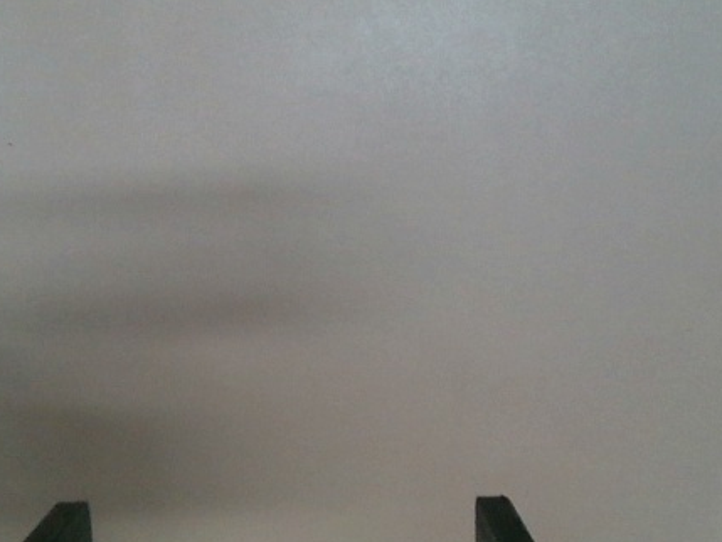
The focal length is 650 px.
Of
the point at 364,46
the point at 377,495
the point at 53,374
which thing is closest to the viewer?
the point at 364,46

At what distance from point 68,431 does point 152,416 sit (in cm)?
8.6

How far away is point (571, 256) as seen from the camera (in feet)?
2.020

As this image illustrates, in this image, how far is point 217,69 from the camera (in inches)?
21.63

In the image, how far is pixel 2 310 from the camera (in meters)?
0.591

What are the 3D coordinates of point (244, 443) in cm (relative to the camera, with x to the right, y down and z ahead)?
(-11.6, 17.2, 64.3)

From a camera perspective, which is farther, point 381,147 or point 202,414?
point 202,414

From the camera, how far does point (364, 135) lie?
0.573 m

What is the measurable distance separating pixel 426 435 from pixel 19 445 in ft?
1.329

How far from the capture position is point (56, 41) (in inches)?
21.01

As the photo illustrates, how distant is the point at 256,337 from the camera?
0.615m

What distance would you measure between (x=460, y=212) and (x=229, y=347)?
0.250 meters

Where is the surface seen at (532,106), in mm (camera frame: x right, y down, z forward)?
(150, -144, 577)

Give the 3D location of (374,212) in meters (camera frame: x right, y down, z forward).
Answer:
(0.011, -0.053, 0.592)

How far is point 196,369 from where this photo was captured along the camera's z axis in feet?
2.031

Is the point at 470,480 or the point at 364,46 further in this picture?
the point at 470,480

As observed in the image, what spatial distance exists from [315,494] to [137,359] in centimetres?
22.6

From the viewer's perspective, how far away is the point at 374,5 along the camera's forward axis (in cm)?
54.5

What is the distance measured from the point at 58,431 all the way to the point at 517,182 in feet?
1.642

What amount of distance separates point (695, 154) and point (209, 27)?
0.444m

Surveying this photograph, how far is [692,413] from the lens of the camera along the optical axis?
66.8 cm

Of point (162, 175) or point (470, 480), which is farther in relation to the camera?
point (470, 480)

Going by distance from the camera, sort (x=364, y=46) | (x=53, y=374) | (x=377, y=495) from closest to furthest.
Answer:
(x=364, y=46) → (x=53, y=374) → (x=377, y=495)
